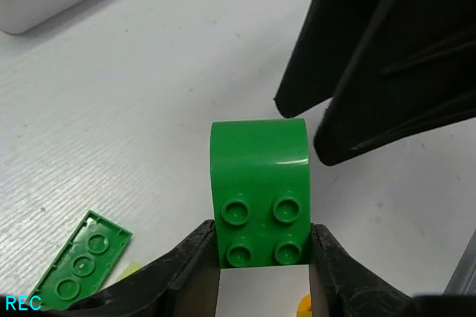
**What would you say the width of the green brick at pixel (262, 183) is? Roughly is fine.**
3 centimetres.

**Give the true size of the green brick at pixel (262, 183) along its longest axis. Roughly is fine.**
5 centimetres.

